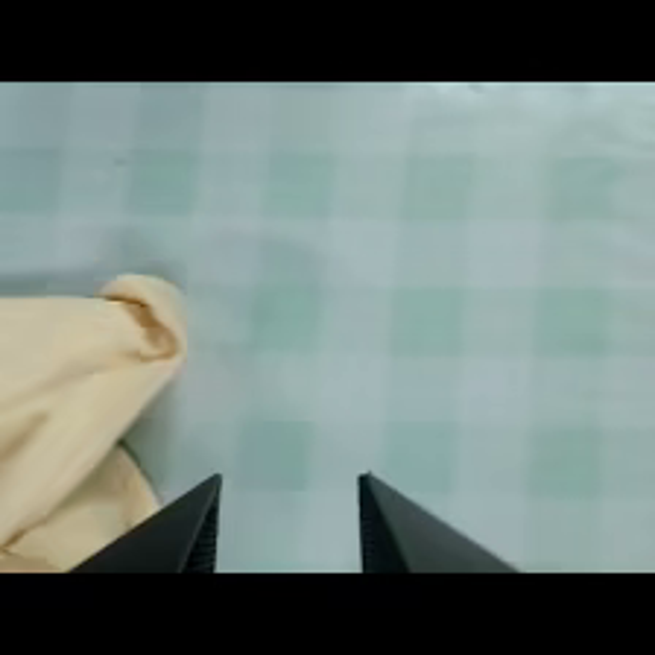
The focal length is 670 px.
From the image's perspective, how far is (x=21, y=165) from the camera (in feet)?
1.33

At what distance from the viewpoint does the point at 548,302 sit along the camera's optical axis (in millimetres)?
381

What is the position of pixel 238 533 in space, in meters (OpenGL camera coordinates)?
(-0.025, -0.094, -0.370)

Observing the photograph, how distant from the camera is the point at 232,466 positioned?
376 millimetres

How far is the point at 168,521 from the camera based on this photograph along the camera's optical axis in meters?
0.16

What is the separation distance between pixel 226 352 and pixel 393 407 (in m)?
0.10

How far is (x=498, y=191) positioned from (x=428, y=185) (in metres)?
0.04

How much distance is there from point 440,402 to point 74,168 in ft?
0.84

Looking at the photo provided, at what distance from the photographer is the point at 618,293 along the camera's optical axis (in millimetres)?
380

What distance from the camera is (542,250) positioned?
1.265ft

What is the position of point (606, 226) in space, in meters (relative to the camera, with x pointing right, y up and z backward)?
(0.185, 0.079, -0.386)

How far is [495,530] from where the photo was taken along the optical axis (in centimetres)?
36.5

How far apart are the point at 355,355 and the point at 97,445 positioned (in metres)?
0.15

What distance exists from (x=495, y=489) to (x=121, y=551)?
27.5cm

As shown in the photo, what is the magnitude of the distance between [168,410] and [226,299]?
72 millimetres

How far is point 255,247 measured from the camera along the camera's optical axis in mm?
394

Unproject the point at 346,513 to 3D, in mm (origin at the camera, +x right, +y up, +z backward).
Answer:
(34, -82, -370)

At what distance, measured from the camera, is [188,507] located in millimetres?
167
